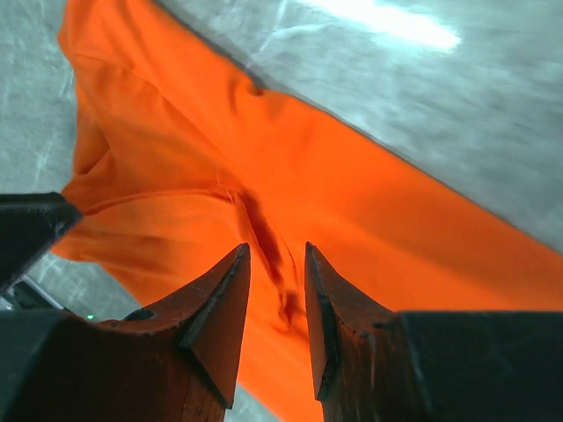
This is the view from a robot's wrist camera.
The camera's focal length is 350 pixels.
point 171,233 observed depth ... 248 millimetres
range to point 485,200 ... 162 millimetres
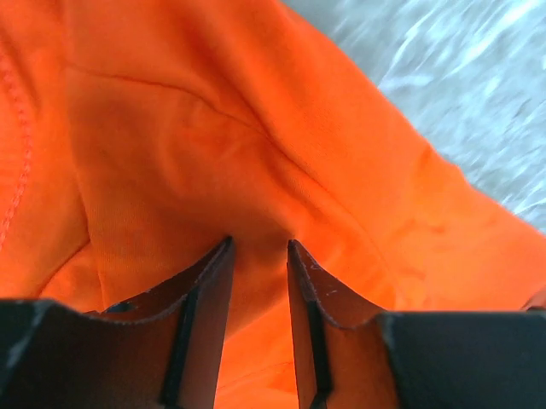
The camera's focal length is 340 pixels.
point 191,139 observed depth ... 126 millimetres
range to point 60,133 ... 111 millimetres
